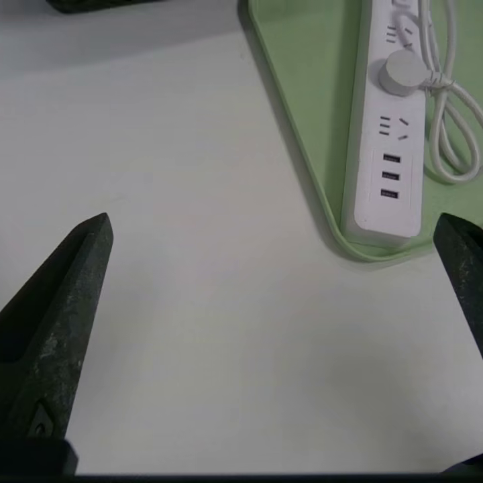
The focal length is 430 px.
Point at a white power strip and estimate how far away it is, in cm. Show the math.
Location: (383, 186)
Edges: (351, 120), (424, 123)
Size in pixels = √((424 − 351)² + (123 − 120)²) = 73 px
True size ≈ 5.4 cm
Depth = focal length × true size / size in pixels = 430 × 5.4 / 73 = 31.8 cm
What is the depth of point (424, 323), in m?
0.315
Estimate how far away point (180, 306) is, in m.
0.303
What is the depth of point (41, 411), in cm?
7.6
